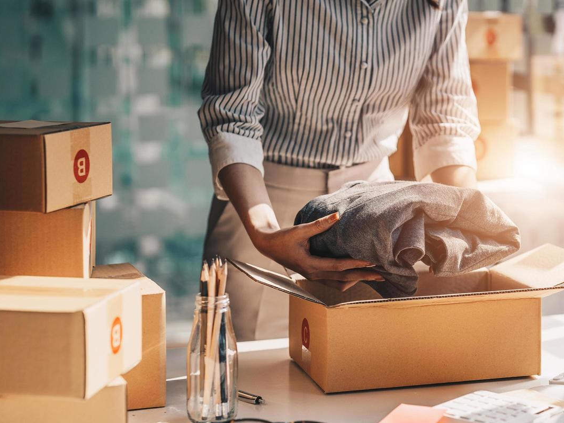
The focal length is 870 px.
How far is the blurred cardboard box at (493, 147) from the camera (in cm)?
255.1
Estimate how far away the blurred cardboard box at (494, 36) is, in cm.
252.0
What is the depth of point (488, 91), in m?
2.535
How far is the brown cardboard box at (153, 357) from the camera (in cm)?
106.8
